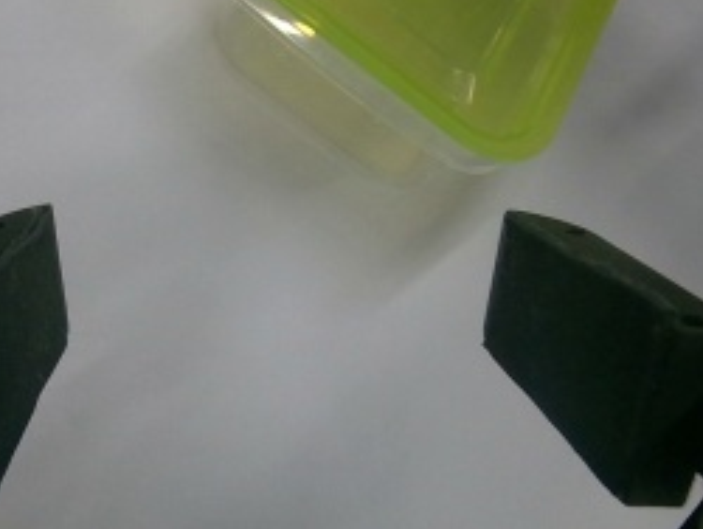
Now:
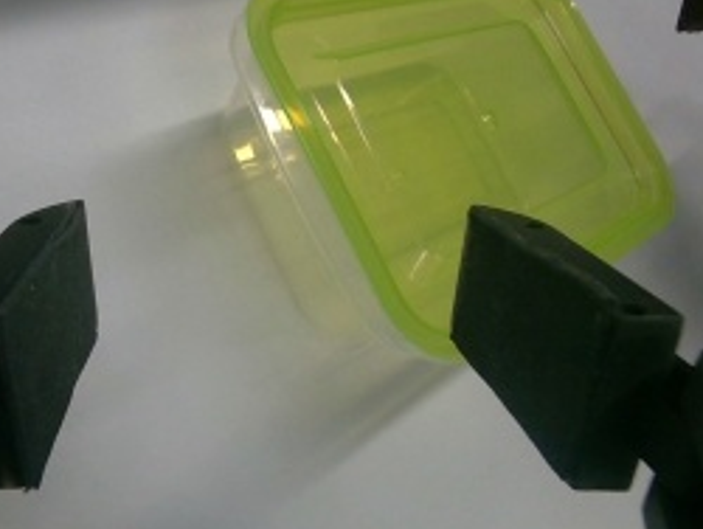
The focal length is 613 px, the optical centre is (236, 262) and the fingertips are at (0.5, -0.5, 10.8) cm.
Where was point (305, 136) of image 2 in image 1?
[296, 6]
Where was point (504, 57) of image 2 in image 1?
out of view
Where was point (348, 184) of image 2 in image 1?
[357, 35]
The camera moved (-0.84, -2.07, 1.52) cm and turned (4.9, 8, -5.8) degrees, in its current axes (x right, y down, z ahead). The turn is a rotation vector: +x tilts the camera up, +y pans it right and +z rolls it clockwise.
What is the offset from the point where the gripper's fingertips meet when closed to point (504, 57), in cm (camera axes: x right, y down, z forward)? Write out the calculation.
Same point in image 1: out of view, so can't triangulate
Estimated depth ≈ 22.8 cm
Right of the camera ≈ 10.1 cm
Down from the camera ≈ -7.7 cm
From the fingertips = (right, down, depth) − fingertips = (10.1, -7.7, 22.8) − (0.5, -0.5, 10.8) = (9.6, -7.2, 12.0) cm
Would closing now pinch that exact spot? no
